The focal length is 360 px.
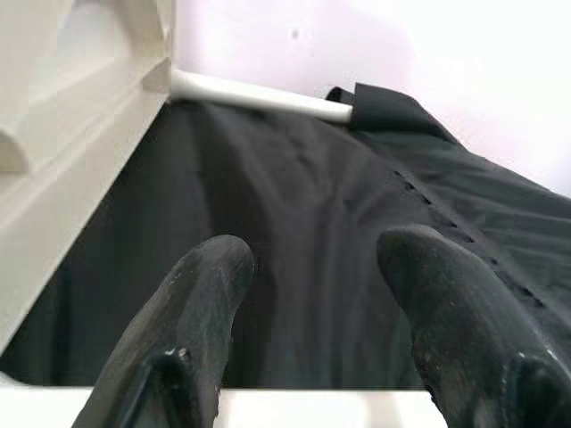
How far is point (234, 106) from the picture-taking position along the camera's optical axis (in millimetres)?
451

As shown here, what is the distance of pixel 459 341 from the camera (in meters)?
0.06

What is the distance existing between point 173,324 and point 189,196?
0.21 m

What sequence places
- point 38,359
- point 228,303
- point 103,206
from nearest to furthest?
point 228,303 < point 38,359 < point 103,206

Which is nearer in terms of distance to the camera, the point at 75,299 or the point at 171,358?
the point at 171,358

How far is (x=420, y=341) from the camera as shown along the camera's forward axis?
0.08 m

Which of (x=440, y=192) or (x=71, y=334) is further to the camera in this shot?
(x=440, y=192)

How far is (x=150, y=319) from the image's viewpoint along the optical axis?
0.208 ft

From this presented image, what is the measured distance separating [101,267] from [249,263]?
0.383 ft

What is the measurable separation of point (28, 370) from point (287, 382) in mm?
96

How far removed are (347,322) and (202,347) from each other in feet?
0.43

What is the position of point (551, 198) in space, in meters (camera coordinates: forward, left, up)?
(0.374, -0.275, 0.011)

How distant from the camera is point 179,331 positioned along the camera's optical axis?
0.198 feet

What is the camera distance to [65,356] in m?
0.14

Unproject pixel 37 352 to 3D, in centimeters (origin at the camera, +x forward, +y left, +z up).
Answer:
(13.8, 9.5, -5.5)

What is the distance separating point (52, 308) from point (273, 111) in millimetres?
355

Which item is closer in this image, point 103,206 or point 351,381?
point 351,381

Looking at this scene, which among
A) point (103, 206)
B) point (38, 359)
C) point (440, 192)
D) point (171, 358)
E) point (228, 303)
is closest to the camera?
point (171, 358)

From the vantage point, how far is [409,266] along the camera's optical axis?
0.09 m

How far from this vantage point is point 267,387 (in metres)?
0.14

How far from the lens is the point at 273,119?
449 millimetres

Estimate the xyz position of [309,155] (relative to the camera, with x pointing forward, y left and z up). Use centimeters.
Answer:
(36.6, -2.3, 5.4)

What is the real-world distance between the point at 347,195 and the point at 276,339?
0.17 meters
